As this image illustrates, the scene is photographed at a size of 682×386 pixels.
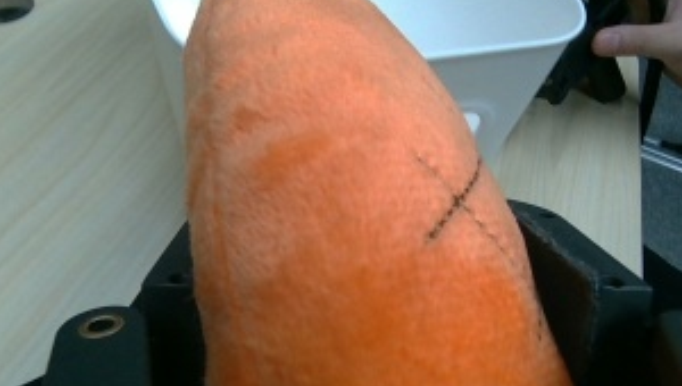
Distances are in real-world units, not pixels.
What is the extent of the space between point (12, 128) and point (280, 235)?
1.094ft

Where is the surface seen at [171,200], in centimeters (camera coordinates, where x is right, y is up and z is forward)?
(-10.6, -0.5, 30.4)

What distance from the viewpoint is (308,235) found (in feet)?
0.196

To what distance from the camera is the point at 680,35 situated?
34.3 centimetres

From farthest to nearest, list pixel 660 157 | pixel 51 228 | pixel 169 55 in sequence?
pixel 660 157, pixel 51 228, pixel 169 55

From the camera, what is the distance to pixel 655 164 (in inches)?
54.62

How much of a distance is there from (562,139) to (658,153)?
1.229m

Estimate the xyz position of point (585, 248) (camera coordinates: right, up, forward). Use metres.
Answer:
(0.040, -0.009, 0.081)

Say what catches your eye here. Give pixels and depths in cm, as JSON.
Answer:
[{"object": "bin", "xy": [483, 1], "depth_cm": 28.4}, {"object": "plush toy", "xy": [358, 239], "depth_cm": 5.9}]

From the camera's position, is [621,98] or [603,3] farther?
[621,98]

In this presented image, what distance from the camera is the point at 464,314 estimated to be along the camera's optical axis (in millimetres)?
60

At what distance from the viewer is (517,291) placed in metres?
0.066

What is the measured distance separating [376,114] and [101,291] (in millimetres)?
247

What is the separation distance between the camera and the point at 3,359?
9.24 inches

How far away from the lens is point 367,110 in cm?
6.7

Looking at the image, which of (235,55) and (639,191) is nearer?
(235,55)

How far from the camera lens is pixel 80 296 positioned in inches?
10.21
